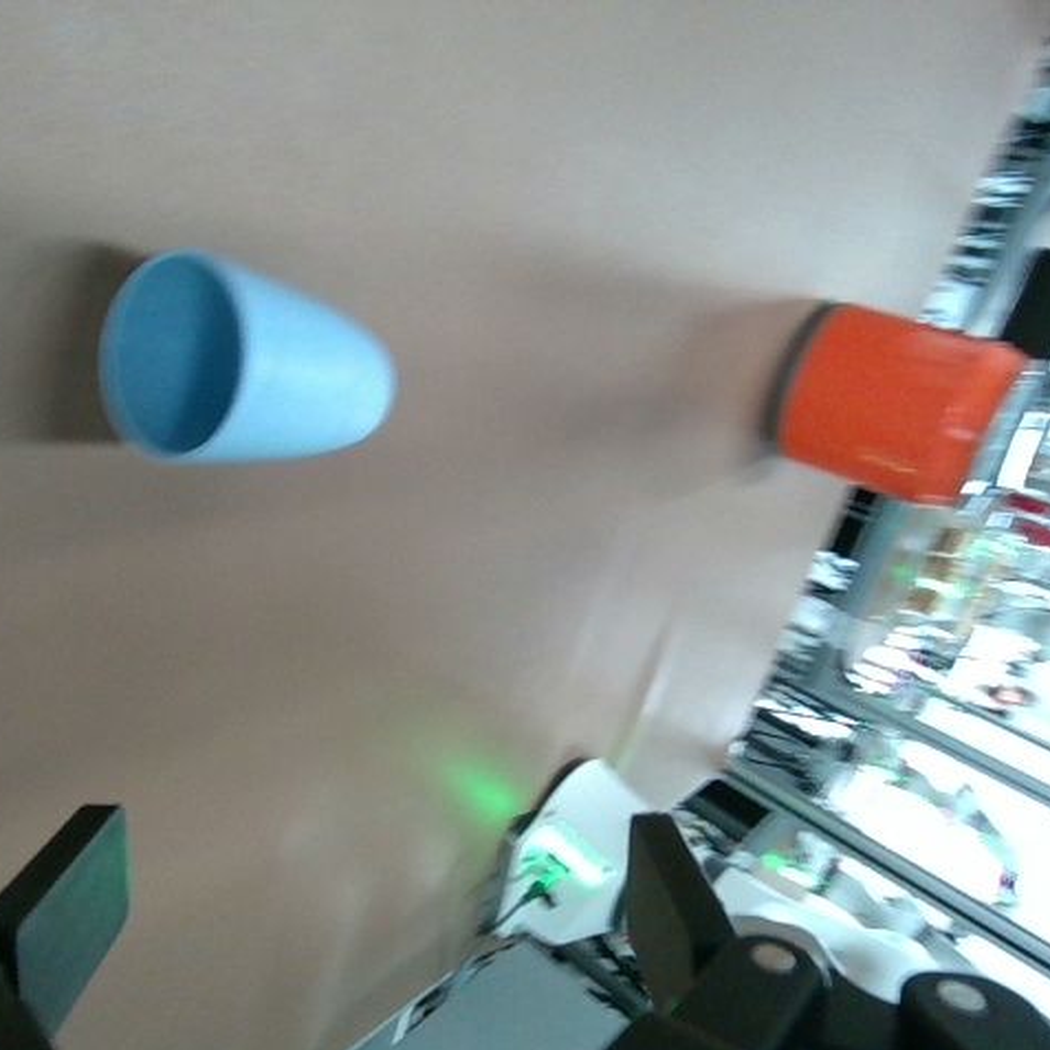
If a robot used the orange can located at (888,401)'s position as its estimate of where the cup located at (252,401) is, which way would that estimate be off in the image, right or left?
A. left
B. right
B
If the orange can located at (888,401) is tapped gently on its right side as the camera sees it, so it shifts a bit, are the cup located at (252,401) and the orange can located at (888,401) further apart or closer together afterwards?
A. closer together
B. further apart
A
